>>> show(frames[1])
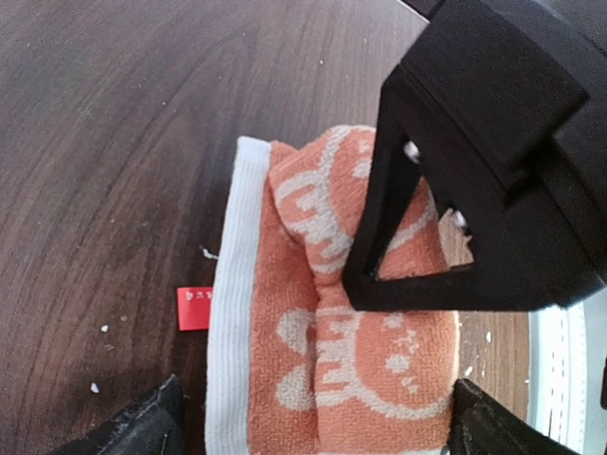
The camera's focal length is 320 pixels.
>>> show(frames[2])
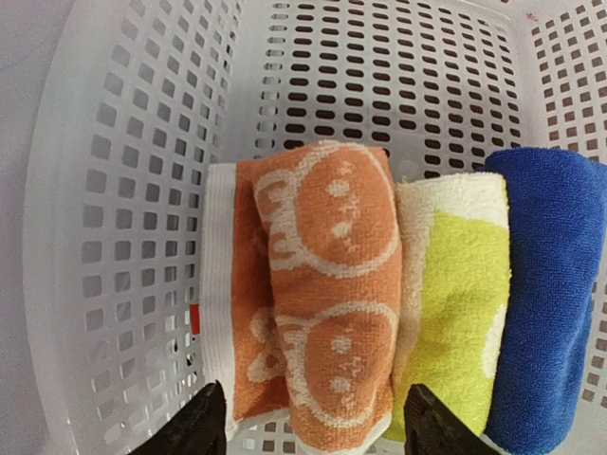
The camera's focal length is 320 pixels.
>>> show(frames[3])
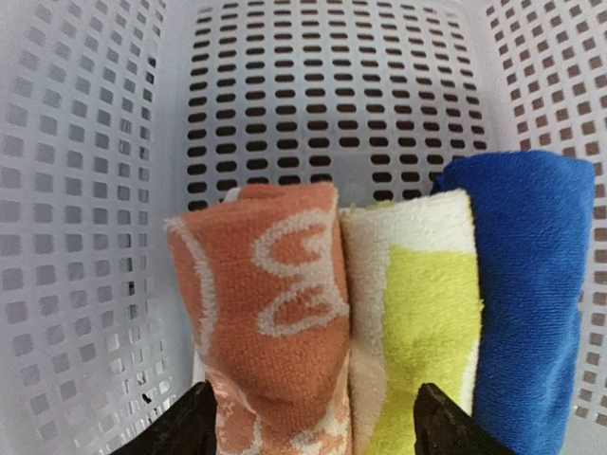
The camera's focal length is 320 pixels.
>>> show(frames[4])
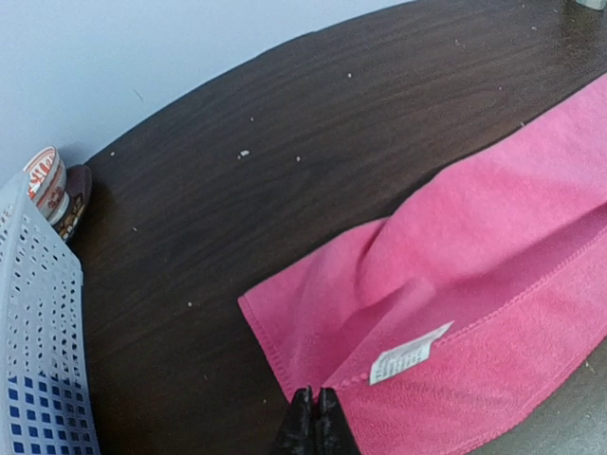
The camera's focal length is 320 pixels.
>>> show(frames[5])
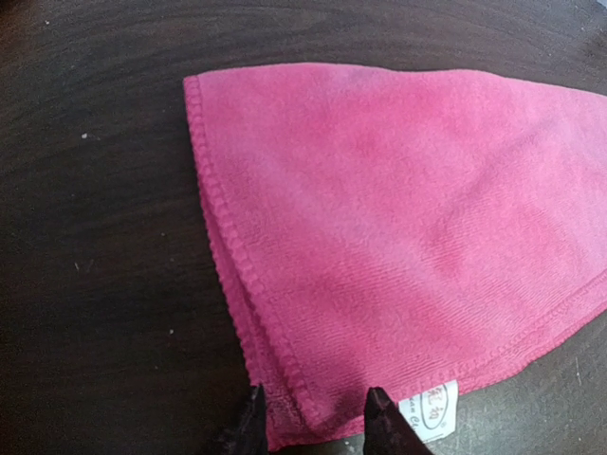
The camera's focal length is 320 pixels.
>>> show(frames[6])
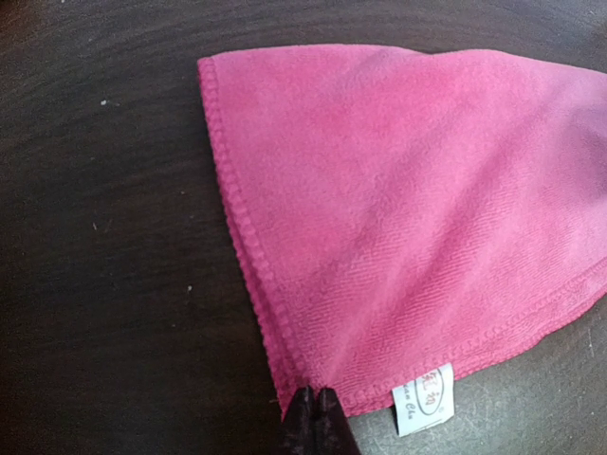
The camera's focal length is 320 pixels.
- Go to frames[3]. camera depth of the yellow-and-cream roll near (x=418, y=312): 0.10 m
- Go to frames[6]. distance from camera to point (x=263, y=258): 0.10 m
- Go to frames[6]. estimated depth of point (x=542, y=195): 0.13 m
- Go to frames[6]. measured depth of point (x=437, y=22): 0.15 m
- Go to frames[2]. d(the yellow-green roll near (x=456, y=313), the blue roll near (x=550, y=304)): 0.04 m
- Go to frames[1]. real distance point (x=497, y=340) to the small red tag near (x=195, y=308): 0.19 m
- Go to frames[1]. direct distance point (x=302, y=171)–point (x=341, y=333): 0.06 m
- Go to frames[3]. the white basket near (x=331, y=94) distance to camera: 0.16 m
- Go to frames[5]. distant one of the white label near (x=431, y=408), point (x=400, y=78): Point (x=400, y=78)
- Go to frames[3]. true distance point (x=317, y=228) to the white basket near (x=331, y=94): 0.10 m
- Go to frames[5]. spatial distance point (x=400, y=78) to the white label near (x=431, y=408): 0.14 m
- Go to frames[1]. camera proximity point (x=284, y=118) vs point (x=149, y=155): Point (x=149, y=155)
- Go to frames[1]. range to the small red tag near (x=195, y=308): 0.11 m
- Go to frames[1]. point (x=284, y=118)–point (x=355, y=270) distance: 0.10 m
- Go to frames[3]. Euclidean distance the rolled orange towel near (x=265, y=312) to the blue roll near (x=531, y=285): 0.10 m
